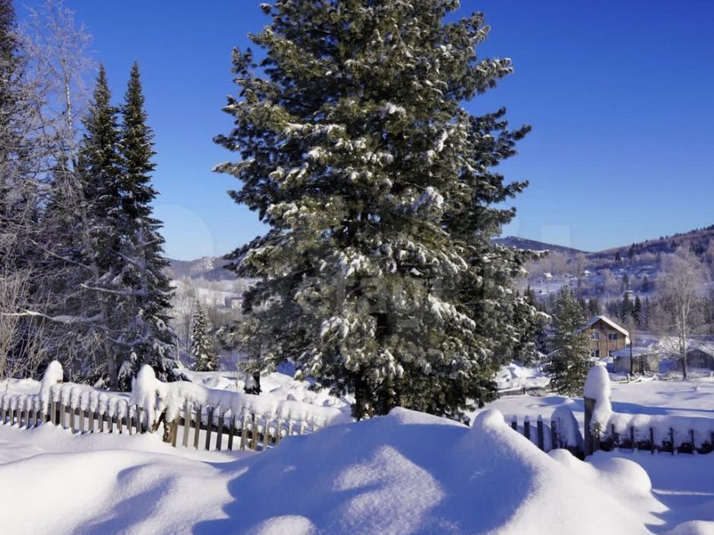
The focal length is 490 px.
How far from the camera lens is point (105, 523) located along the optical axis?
3559mm

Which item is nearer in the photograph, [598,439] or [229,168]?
[598,439]

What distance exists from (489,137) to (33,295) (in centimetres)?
1657

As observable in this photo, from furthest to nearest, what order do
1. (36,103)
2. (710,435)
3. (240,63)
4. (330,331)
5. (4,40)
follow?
(4,40), (36,103), (240,63), (330,331), (710,435)

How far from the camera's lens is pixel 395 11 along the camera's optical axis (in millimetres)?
10026

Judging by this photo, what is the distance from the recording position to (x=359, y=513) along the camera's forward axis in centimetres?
304

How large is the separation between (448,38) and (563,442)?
9.04m

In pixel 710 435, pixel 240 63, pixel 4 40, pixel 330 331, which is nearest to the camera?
pixel 710 435

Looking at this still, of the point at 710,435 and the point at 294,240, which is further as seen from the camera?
the point at 294,240

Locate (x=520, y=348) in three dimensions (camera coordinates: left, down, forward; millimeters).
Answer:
(-4215, 2087, 12401)

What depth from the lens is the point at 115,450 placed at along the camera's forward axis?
4538 millimetres

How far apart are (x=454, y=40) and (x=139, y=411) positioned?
32.6ft

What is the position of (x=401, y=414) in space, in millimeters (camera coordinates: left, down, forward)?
(-410, 1339, 4431)

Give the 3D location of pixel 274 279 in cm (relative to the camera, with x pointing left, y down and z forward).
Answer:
(170, 24, 1011)

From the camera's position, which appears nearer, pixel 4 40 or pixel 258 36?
pixel 258 36

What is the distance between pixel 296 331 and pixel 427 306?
9.74 ft

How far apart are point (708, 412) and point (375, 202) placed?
17.6m

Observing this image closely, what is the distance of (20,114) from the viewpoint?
16871 millimetres

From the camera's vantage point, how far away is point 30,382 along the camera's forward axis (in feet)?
48.6

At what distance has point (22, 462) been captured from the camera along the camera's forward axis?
4022mm

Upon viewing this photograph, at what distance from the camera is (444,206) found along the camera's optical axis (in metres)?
9.43

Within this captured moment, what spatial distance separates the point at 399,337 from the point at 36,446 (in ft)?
21.1

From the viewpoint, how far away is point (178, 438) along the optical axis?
7856 mm
